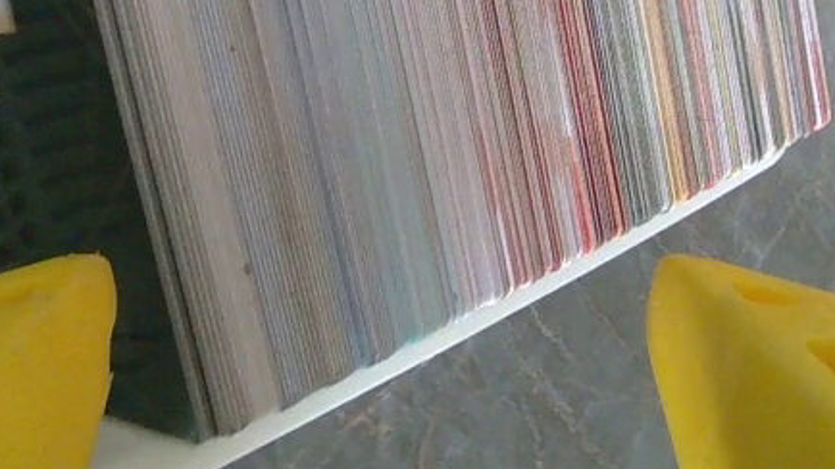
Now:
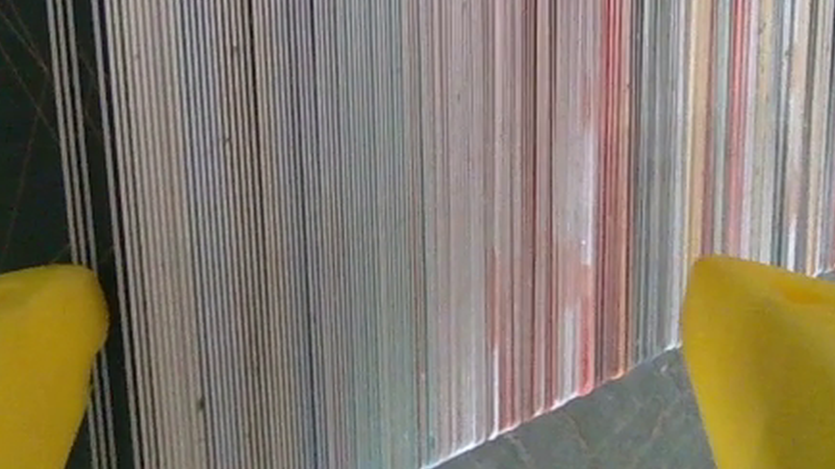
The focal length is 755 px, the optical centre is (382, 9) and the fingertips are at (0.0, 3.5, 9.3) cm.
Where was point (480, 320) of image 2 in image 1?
[478, 188]
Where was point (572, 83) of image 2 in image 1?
out of view
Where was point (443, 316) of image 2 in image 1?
[444, 186]
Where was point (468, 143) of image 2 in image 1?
[439, 36]
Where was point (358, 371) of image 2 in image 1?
[378, 237]
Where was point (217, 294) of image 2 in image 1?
[247, 176]
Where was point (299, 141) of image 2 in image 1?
[293, 45]
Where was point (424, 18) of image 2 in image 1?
out of view
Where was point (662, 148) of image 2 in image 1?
[619, 30]
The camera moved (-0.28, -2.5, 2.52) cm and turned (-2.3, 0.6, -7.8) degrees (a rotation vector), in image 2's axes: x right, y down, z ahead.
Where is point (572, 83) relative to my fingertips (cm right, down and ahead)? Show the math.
Match in image 1: out of view, so can't triangulate
Depth by eye ~ 13.1 cm
Right of the camera = (x - centre x) * depth / focal length = (572 - 382) * 13.1 / 755 = 3.3 cm
Down from the camera = (y - centre y) * depth / focal length = (83 - 9) * 13.1 / 755 = 1.3 cm
Offset = (right, down, depth) - fingertips = (3.3, 1.3, 13.1) - (0.0, 3.5, 9.3) = (3.3, -2.2, 3.8) cm
Between the fingers? no
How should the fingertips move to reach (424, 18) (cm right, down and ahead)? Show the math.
Match in image 1: out of view, so can't triangulate
Depth by eye ~ 11.2 cm
Right of the camera = (x - centre x) * depth / focal length = (424 - 382) * 11.2 / 755 = 0.6 cm
Down from the camera = (y - centre y) * depth / focal length = (18 - 9) * 11.2 / 755 = 0.1 cm
Offset = (right, down, depth) - fingertips = (0.6, 0.1, 11.2) - (0.0, 3.5, 9.3) = (0.6, -3.4, 1.9) cm
Between the fingers? no
